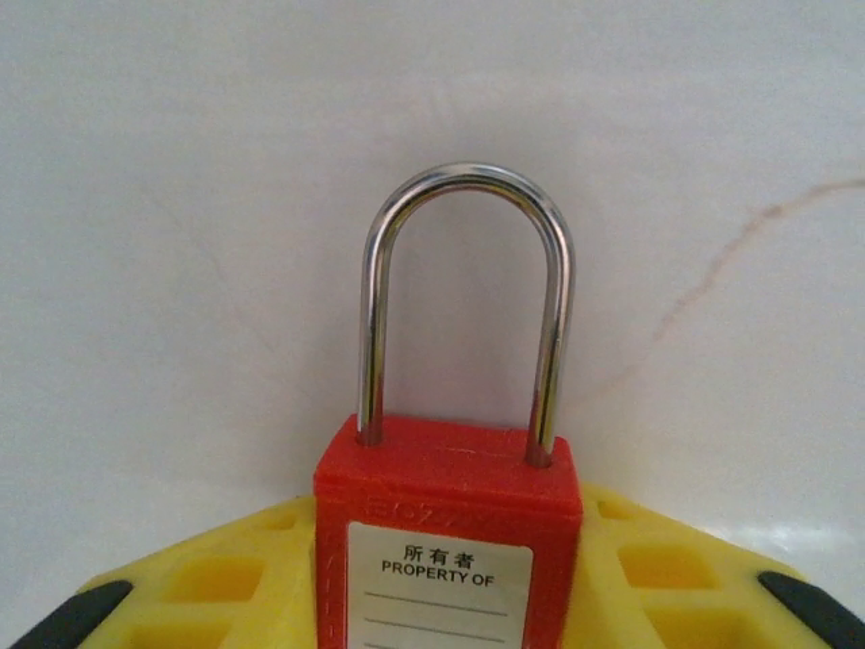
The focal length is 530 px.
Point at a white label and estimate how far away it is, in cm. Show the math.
Location: (425, 591)
Endpoints: (347, 585), (527, 590)
Size in pixels = sqrt((527 - 347)^2 + (590 - 585)^2) = 180 px
Physical size: about 2.6 cm
Depth = focal length * physical size / size in pixels = 530 * 2.6 / 180 = 7.7 cm
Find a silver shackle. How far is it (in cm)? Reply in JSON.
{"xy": [469, 176], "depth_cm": 7.1}
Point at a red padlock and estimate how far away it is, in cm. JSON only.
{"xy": [446, 533], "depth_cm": 7.4}
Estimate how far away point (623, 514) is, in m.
0.081
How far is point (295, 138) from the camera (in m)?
0.085
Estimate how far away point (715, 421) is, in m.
0.091
